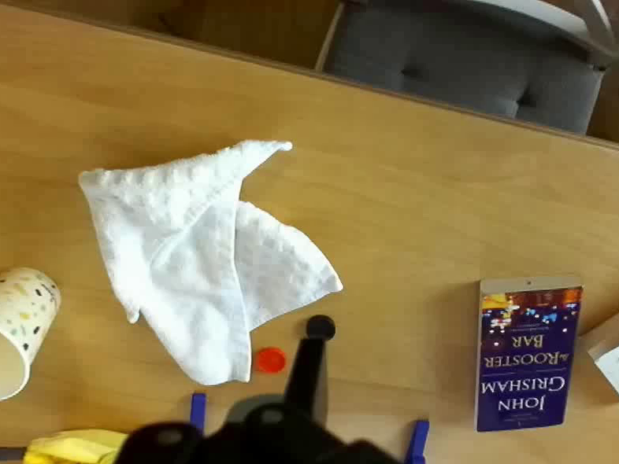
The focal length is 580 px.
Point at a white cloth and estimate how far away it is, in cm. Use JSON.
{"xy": [213, 268], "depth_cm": 55.2}
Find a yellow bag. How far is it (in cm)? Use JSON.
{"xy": [73, 454], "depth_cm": 63.6}
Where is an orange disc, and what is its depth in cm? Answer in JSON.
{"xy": [268, 356], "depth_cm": 63.2}
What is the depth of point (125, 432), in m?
0.68
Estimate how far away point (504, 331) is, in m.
0.60
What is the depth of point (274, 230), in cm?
53.1
